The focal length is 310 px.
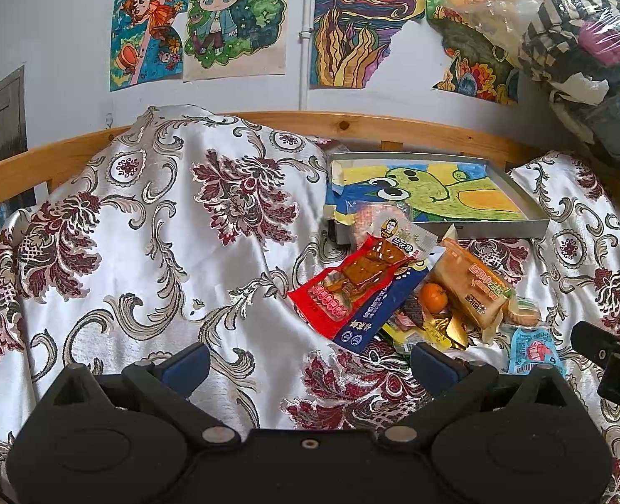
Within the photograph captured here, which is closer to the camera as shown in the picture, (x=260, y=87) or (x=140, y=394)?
(x=140, y=394)

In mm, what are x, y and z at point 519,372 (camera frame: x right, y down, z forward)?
(201, 112, 231)

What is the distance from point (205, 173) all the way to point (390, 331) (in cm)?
29.1

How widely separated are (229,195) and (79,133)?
0.763 m

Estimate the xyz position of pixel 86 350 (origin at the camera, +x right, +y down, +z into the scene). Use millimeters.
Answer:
(-182, 77, 194)

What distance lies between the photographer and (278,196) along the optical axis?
425 millimetres

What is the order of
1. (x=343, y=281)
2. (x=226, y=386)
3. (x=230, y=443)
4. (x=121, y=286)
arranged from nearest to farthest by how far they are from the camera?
1. (x=230, y=443)
2. (x=226, y=386)
3. (x=121, y=286)
4. (x=343, y=281)

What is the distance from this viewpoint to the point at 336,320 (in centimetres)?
31.2

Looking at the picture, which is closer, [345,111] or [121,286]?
[121,286]

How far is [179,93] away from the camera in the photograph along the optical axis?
2.173ft

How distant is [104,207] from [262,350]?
265 millimetres

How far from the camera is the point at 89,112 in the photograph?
68.3 cm

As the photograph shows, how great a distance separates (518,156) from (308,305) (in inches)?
24.95

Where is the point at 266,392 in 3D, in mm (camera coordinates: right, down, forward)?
(-35, 112, 230)

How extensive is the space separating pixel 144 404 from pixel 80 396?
2.4cm

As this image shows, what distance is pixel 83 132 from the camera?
2.329 feet

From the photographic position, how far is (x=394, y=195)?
0.517 metres

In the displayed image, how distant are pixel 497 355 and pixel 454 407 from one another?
0.261m

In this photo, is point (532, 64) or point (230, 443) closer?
point (230, 443)

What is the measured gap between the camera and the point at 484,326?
0.290 m

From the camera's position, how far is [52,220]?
25.8 centimetres

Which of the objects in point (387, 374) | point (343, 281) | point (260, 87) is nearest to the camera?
point (387, 374)

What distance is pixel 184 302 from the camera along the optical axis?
11.36 inches
